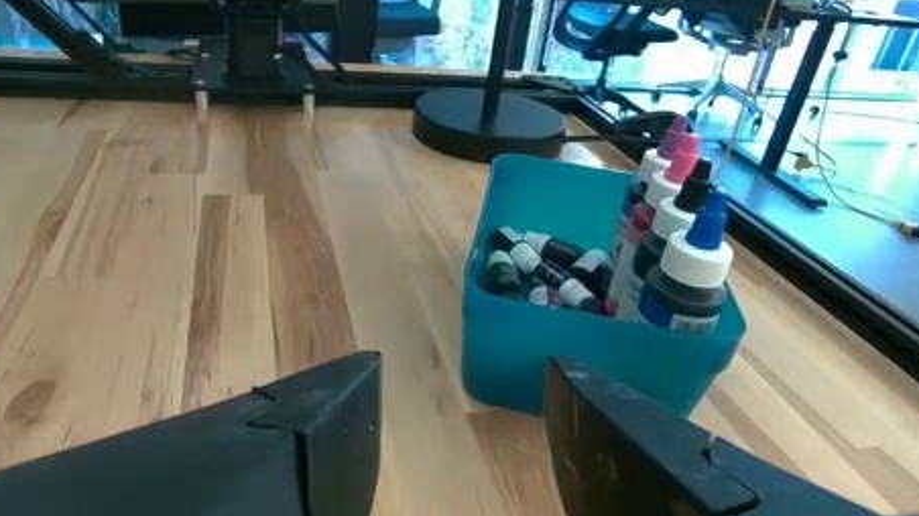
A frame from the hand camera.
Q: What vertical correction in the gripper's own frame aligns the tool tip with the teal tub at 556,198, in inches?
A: Down: 2.2 in.
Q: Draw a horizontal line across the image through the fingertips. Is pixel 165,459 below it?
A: Yep.
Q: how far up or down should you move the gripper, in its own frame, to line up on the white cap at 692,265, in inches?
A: Down: 1.6 in.
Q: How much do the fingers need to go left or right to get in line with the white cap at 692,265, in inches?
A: Right: 4.2 in.
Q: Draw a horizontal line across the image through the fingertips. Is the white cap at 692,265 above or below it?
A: Above.
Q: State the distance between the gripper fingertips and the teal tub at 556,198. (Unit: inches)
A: 14.1 in.
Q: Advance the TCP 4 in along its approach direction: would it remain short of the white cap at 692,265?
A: Yep.
